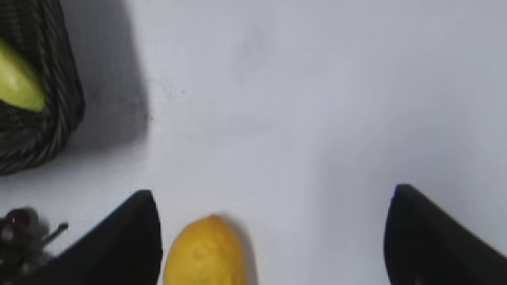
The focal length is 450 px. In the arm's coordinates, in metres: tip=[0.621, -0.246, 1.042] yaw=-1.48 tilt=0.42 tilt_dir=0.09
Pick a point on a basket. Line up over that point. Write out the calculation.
Basket: pixel (48, 103)
Where the gripper would land: (270, 159)
Gap right in the picture ≈ -0.136 m
Gap up in the picture ≈ 0.042 m
Picture right, in the arm's axes = (cos(yaw), sin(yaw)) = (cos(-1.48), sin(-1.48)) = (0.091, -0.996)
Picture up, in the arm's axes = (-sin(yaw), cos(yaw)) = (0.996, 0.091)
Move = gap right × picture right + gap up × picture up = -0.136 × (0.091, -0.996) + 0.042 × (0.996, 0.091) = (0.029, 0.139) m
Target = tip + move = (0.621, -0.246) + (0.029, 0.139) = (0.650, -0.107) m
Length of the move = √(0.029² + 0.139²) = 0.142 m
Lined up before the move (within 0.02 m)? 0.142 ≥ 0.02, so no
